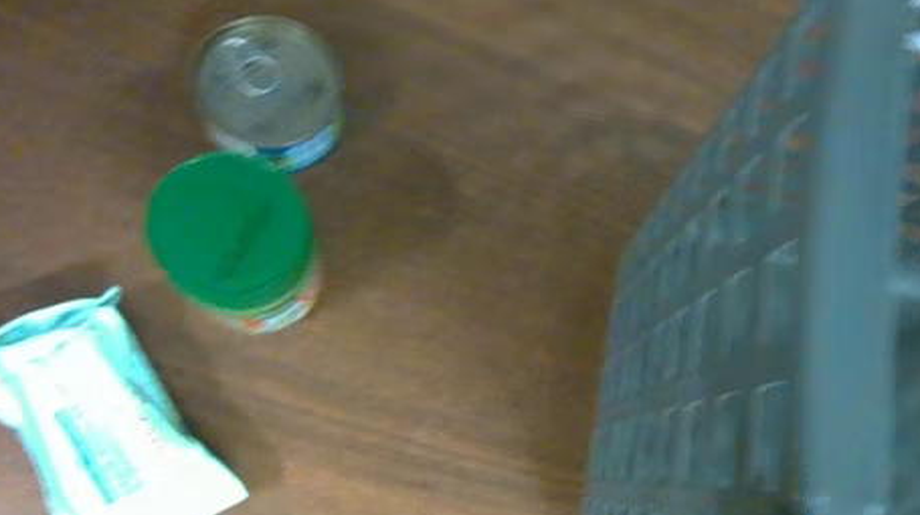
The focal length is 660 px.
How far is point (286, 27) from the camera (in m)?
0.353
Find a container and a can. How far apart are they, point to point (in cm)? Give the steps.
Container: at (231, 235), depth ≈ 28.1 cm
Can: at (267, 73), depth ≈ 34.6 cm
Gap across the image ≈ 9.8 cm
Depth gap = 34.6 − 28.1 = 6.5 cm
Distance = √(gap across the image² + depth gap²) = √(9.8² + 6.5²) = 11.8 cm
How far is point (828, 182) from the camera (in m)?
0.115
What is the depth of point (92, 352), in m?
0.306
